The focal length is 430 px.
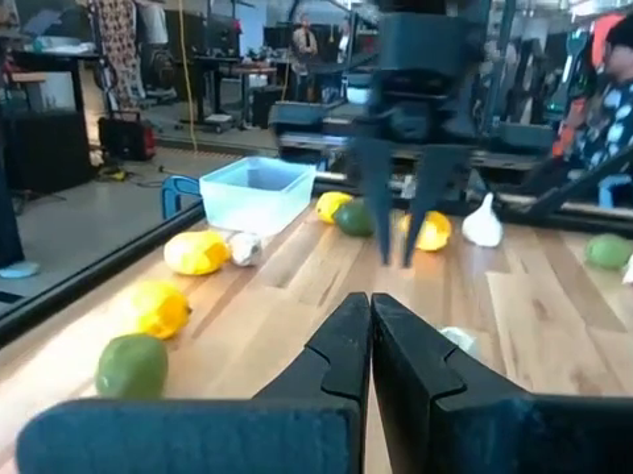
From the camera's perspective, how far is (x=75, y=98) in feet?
12.29

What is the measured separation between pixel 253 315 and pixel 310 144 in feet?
0.64

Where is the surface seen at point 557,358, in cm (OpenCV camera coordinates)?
(21.6, 11.0, 37.2)

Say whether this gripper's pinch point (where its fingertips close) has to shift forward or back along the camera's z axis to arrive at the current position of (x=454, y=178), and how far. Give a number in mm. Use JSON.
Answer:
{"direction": "forward", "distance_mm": 160}

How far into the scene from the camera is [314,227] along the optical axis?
64.0 cm

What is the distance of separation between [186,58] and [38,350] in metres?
5.42

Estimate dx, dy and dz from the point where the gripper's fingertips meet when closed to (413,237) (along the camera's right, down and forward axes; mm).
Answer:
(47, -20, 159)

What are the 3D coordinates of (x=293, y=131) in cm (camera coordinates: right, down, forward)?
(-1.5, -7.0, 28.5)

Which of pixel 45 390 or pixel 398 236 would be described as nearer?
pixel 45 390

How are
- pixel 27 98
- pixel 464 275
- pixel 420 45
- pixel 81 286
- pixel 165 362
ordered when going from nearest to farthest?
pixel 420 45
pixel 165 362
pixel 81 286
pixel 464 275
pixel 27 98

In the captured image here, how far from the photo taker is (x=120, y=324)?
39.4 cm

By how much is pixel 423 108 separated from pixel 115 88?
4.87m

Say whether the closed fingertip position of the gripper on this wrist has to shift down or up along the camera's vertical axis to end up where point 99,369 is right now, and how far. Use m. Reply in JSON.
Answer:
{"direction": "down", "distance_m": 0.069}

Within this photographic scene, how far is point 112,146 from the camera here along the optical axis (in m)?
4.22

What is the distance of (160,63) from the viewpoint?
16.656 feet

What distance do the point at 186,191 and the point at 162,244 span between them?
146 mm

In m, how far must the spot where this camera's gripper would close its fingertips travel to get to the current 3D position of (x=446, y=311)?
0.36

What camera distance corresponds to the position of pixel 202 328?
395 millimetres

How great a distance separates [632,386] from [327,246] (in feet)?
1.19

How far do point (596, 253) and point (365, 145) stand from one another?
0.45 m

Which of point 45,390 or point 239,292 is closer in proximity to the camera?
point 45,390

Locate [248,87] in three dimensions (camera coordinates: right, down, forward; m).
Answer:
(-0.880, -1.948, 5.606)

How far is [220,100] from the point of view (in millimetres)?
5597

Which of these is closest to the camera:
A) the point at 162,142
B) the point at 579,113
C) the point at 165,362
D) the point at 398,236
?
the point at 165,362

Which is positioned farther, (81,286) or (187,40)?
(187,40)

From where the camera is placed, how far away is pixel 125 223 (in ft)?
9.46

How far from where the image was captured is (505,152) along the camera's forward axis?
0.27 m
